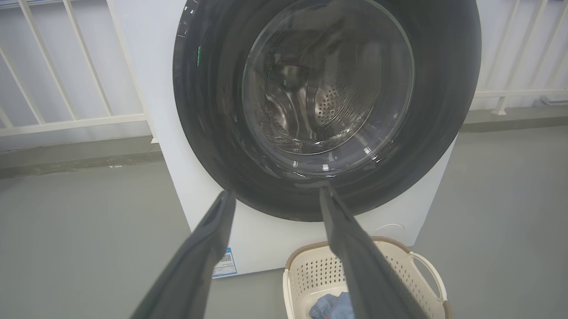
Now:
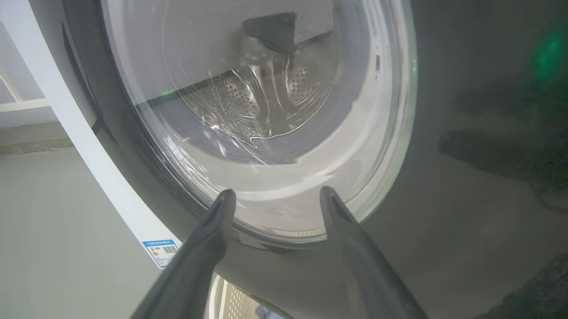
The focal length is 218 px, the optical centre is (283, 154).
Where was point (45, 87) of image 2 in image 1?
[153, 111]
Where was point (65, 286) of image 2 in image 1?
[114, 301]
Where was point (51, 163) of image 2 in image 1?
[75, 183]
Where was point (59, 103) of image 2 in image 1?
[163, 125]
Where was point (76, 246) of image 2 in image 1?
[118, 262]
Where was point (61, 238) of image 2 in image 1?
[100, 255]
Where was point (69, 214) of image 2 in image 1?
[104, 232]
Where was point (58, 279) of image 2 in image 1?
[105, 294]
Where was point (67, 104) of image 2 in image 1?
[170, 126]
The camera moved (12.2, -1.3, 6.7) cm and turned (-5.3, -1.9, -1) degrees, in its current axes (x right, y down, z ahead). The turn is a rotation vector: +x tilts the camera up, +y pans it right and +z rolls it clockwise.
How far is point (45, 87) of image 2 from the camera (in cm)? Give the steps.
In image 1: (153, 111)
Lens distortion: too large to triangulate
Depth by eye ≈ 26.6 cm
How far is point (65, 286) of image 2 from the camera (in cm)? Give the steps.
In image 1: (114, 301)
Lens distortion: too large to triangulate
Depth by eye ≈ 49.1 cm
